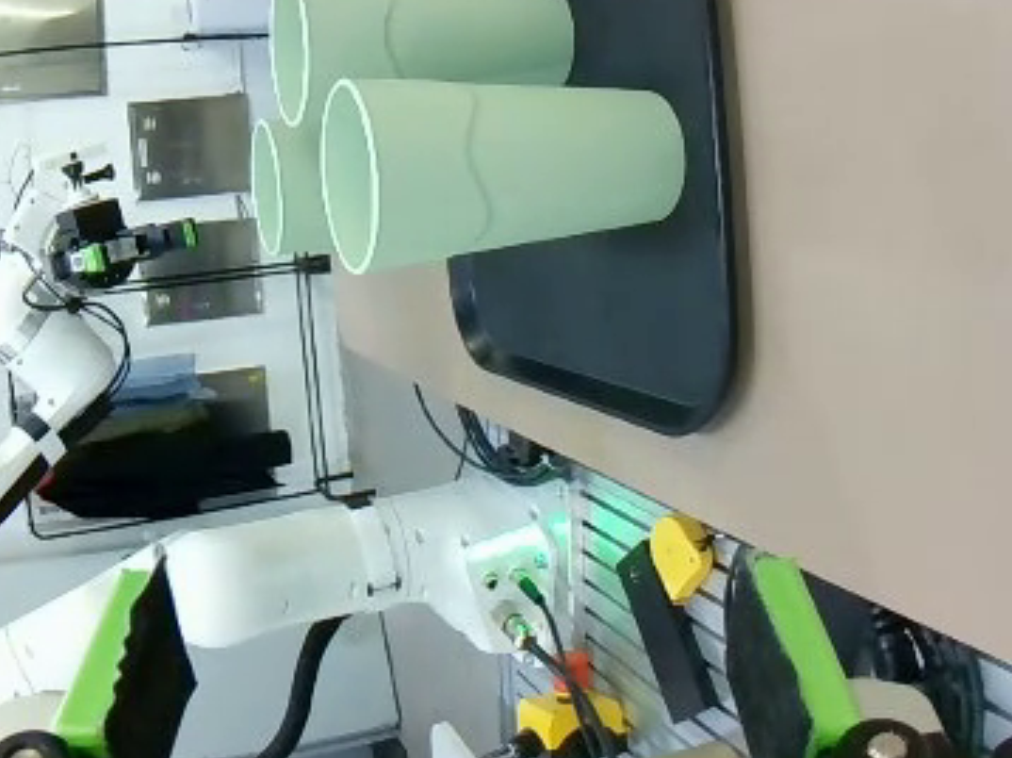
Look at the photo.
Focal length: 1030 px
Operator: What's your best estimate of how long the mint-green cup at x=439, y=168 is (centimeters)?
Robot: 17.2
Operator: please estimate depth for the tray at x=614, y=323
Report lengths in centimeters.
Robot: 56.0
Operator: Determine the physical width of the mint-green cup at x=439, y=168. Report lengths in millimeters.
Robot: 71
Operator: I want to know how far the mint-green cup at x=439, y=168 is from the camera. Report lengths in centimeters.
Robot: 42.4
